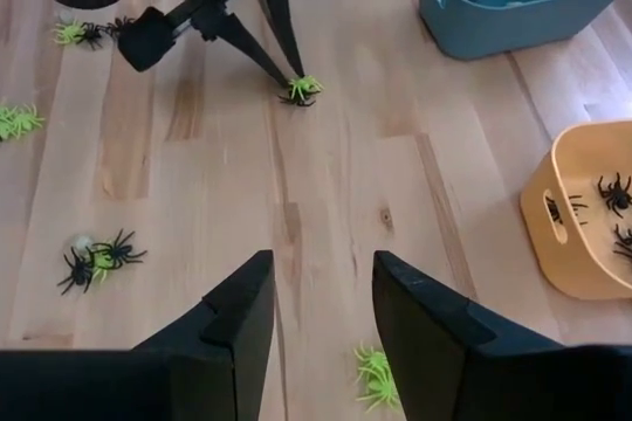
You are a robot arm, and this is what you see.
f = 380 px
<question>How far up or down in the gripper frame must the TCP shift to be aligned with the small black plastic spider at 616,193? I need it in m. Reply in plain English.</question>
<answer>The up/down move of the end effector in its own frame that lines it up with the small black plastic spider at 616,193 is 0.029 m down.</answer>
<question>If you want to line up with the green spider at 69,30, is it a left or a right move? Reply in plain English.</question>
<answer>To line up with the green spider at 69,30, the gripper must shift left.</answer>
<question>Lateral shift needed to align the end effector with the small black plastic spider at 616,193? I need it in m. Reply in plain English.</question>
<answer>The left/right gap between the gripper fingers and the small black plastic spider at 616,193 measures 0.216 m right.</answer>
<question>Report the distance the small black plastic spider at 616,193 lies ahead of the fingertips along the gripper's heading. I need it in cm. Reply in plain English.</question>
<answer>To be level with the small black plastic spider at 616,193, the gripper must still advance 15.6 cm.</answer>
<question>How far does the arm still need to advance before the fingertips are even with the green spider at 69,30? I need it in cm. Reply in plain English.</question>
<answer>Projected onto the approach axis, the distance from the fingertips to the green spider at 69,30 comes to 29.6 cm.</answer>
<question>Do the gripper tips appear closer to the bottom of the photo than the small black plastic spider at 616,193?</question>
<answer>Yes.</answer>
